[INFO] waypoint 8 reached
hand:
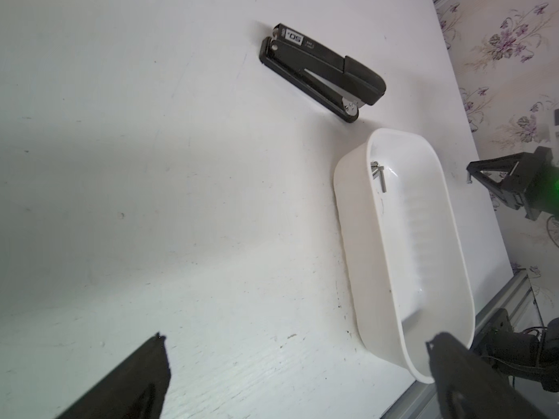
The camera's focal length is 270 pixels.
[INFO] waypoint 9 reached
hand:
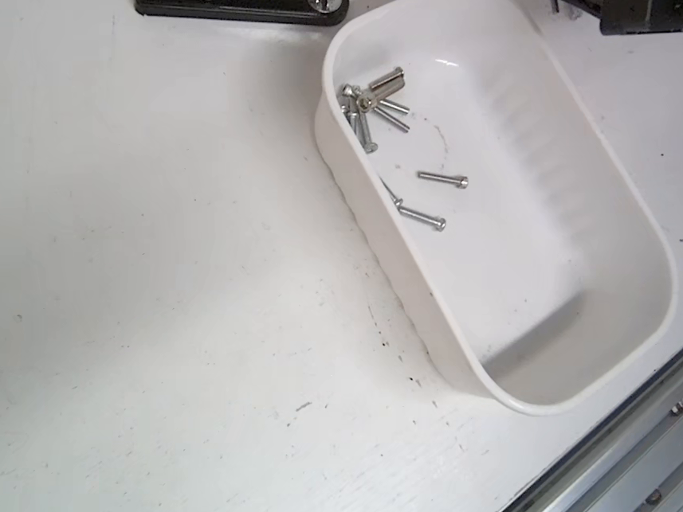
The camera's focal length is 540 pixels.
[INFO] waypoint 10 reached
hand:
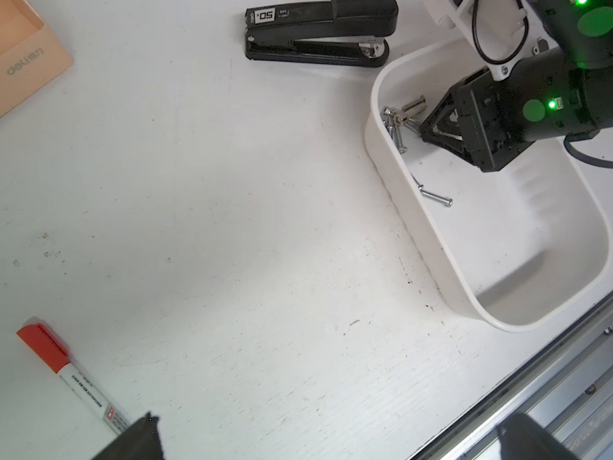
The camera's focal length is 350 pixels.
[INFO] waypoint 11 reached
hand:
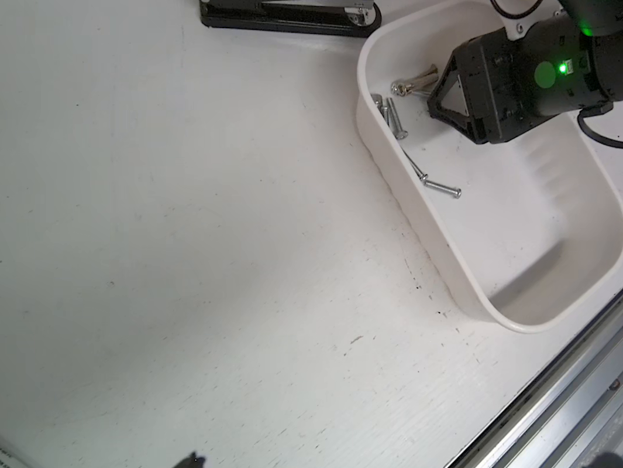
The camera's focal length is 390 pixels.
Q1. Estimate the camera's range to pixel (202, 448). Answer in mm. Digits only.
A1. 283

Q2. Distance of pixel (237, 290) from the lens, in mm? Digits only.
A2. 309

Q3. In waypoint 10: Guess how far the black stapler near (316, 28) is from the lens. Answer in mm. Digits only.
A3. 343

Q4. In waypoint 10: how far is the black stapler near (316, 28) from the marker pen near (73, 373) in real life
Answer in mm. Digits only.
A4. 348

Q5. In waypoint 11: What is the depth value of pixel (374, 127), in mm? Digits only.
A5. 298

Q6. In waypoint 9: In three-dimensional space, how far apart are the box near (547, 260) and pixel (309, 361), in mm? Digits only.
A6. 192

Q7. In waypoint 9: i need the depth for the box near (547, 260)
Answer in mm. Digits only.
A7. 403

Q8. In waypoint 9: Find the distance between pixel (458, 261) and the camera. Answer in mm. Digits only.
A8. 381

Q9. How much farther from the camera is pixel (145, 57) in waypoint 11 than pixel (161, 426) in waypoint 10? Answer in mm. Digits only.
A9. 59

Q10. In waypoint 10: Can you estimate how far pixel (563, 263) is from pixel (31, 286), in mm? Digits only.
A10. 472

